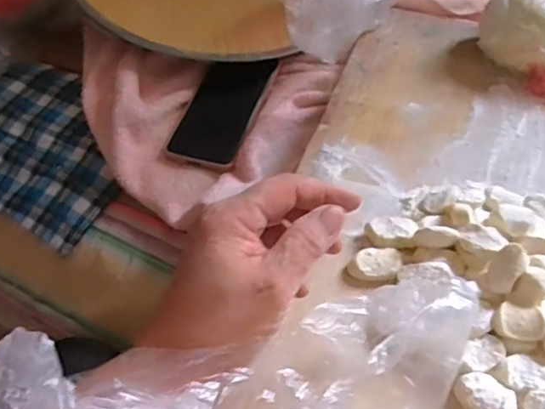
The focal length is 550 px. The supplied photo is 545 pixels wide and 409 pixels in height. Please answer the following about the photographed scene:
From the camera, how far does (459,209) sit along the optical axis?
1.317ft

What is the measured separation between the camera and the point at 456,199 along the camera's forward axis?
41.8 cm

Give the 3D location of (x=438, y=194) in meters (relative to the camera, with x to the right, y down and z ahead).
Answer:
(0.130, -0.008, 0.429)

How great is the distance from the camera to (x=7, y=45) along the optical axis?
25.37 inches

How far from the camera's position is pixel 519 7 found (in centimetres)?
52.7

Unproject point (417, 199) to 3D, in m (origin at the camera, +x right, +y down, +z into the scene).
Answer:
(0.116, -0.004, 0.436)

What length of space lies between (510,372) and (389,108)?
0.901 ft

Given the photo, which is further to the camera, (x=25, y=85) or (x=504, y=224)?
(x=25, y=85)

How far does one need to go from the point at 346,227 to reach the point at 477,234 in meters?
0.094

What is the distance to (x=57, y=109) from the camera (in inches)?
23.94

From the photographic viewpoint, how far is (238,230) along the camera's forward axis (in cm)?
26.4

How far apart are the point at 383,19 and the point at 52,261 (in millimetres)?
438

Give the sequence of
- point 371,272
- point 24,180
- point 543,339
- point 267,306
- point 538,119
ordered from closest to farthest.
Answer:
point 267,306 → point 543,339 → point 371,272 → point 538,119 → point 24,180

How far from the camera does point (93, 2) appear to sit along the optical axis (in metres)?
0.601

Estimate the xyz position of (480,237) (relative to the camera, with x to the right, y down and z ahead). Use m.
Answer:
(0.145, 0.023, 0.379)

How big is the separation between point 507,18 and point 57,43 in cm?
51.9

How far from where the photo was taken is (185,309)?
0.820 ft

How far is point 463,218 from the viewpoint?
0.398 meters

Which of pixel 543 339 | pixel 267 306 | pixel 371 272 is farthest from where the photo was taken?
pixel 371 272

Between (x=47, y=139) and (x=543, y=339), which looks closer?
(x=543, y=339)

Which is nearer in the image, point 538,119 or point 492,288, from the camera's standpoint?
point 492,288

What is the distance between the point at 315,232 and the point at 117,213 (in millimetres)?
323

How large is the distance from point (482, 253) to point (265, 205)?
0.179 metres
